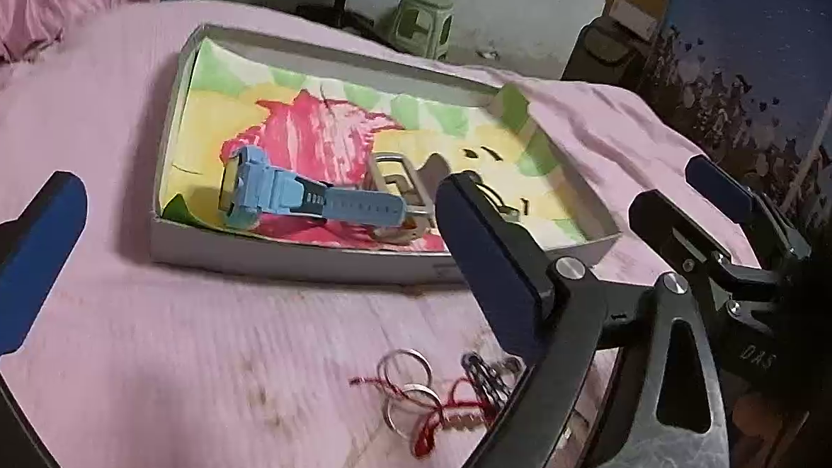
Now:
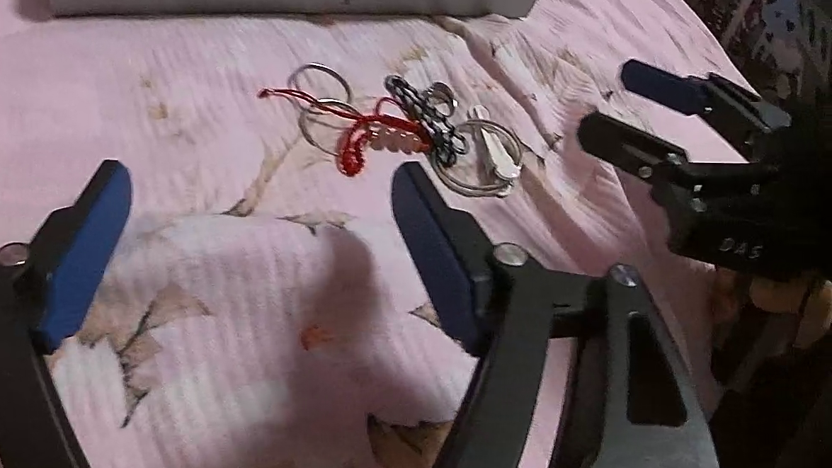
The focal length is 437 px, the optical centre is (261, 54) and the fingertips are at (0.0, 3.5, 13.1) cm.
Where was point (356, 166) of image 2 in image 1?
[426, 449]
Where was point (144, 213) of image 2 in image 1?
out of view
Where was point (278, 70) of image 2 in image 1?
[370, 355]
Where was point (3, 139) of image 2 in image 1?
[103, 407]
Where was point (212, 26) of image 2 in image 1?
[312, 304]
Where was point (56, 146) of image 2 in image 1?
[157, 423]
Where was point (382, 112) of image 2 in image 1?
[456, 396]
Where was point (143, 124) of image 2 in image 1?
[243, 409]
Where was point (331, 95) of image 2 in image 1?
[414, 380]
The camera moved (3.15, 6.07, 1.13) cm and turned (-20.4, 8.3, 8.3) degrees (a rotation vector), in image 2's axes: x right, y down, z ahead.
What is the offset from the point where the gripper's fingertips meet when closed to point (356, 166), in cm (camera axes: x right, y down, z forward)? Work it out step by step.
In image 1: (426, 449)
Lens distortion: too large to triangulate
Depth ≈ 16.5 cm
Right of the camera ≈ 3.7 cm
Down from the camera ≈ 4.4 cm
From the fingertips = (right, down, depth) - fingertips = (3.7, 4.4, 16.5) - (0.0, 3.5, 13.1) = (3.7, 0.9, 3.4) cm
If I closed now, would that point be between the fingertips? no
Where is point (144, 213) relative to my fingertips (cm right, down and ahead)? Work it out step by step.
In image 1: out of view, so can't triangulate
Depth ≈ 11.9 cm
Right of the camera ≈ -3.4 cm
Down from the camera ≈ 4.7 cm
From the fingertips = (right, down, depth) - fingertips = (-3.4, 4.7, 11.9) - (0.0, 3.5, 13.1) = (-3.4, 1.2, -1.2) cm
If I closed now, would that point be between the fingertips? maybe
